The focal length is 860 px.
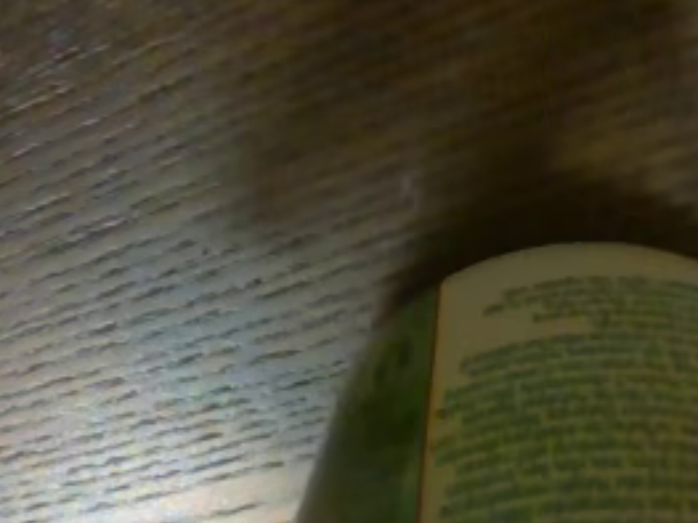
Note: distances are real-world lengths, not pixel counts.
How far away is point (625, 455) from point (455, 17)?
0.157ft

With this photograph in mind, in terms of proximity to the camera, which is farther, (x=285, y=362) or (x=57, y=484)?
(x=57, y=484)

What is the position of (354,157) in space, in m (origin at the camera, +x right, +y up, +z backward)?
(0.001, 0.012, -0.101)

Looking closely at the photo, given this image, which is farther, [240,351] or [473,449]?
[240,351]

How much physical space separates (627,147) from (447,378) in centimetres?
3.3

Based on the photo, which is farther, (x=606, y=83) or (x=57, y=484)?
(x=57, y=484)

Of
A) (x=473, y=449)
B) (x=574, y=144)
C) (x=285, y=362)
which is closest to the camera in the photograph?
(x=473, y=449)

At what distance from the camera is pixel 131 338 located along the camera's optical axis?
0.12m

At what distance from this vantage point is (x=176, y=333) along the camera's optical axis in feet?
0.40

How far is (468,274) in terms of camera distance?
97mm

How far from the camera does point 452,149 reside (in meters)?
0.10

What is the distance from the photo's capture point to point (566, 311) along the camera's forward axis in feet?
0.28

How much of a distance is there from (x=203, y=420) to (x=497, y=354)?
60 millimetres

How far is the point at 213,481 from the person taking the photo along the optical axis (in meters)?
0.14

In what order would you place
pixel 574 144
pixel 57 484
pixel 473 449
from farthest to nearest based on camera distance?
pixel 57 484 → pixel 574 144 → pixel 473 449

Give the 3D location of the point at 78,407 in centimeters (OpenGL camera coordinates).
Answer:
(-3.7, -2.1, -13.3)

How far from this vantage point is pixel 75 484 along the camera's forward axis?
143 mm

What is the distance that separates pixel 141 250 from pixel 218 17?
0.110 feet

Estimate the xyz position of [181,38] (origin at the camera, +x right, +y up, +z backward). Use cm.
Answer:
(-1.7, 2.4, -9.8)

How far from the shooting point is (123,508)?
0.14m

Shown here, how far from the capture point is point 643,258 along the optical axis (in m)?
0.09

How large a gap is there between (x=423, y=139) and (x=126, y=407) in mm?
62
